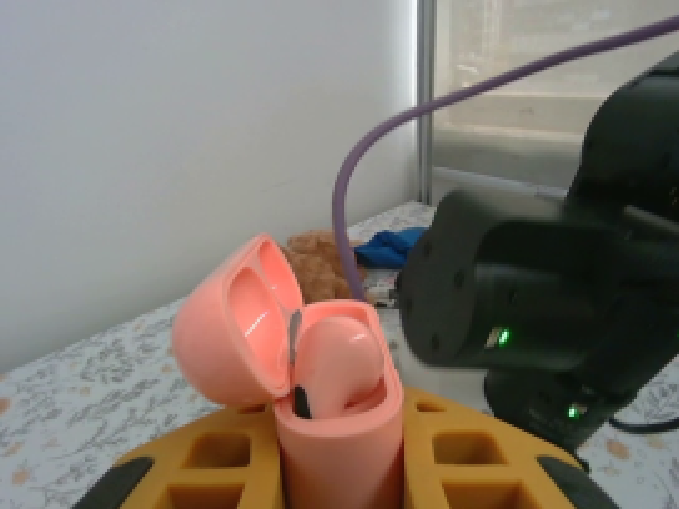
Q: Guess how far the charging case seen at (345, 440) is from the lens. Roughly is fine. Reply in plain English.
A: Depth: 59 mm.
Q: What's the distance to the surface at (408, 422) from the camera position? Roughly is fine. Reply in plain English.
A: That's 71 mm.
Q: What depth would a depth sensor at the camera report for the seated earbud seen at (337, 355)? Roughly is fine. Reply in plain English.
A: Roughly 67 mm.
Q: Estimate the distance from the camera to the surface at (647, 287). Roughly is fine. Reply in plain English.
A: That's 153 mm.
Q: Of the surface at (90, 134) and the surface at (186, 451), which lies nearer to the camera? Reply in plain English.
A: The closer one is the surface at (186, 451).
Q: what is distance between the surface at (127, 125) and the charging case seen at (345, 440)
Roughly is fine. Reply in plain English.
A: Best guess: 677 mm.
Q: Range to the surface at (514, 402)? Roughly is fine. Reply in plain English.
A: 215 mm.
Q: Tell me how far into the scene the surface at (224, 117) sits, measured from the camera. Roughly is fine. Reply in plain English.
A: Estimated at 711 mm.
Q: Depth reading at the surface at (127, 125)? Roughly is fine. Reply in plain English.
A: It's about 619 mm away.
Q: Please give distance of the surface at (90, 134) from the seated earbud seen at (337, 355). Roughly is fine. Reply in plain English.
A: It comes to 659 mm.
